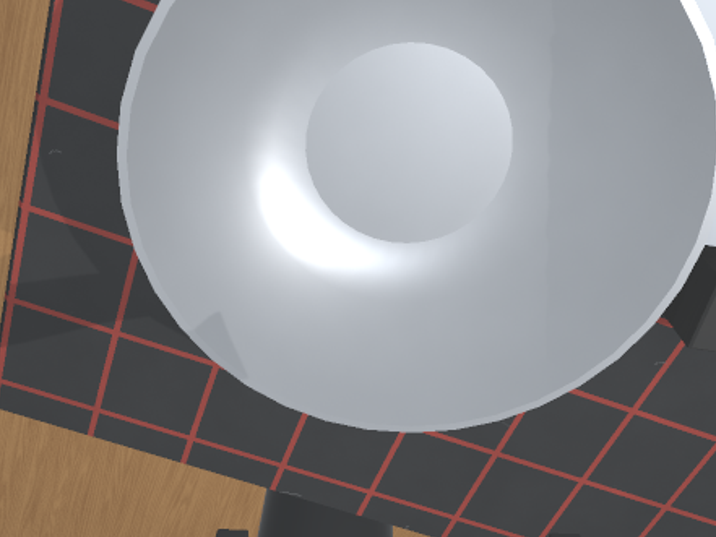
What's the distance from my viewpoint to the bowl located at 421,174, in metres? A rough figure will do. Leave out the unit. 0.26
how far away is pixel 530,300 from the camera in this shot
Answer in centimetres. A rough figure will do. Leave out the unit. 26
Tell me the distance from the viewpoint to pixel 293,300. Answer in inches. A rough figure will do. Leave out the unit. 10
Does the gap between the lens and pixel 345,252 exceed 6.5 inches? yes
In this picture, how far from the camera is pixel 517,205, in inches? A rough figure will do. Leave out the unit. 10
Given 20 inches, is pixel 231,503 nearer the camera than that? no
